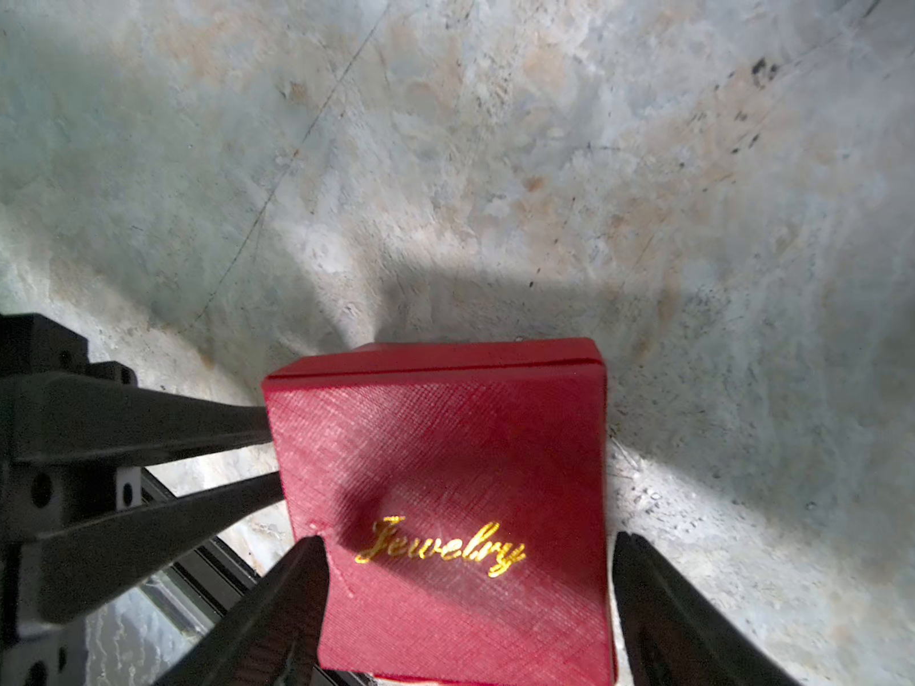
- Horizontal and vertical move so the jaws point at the red box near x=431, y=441? Roughly is fine.
- Left 8 mm; up 28 mm.
- Would the red box remain out ahead of the end effector after it moves 20 mm forward? Yes or no?
- No.
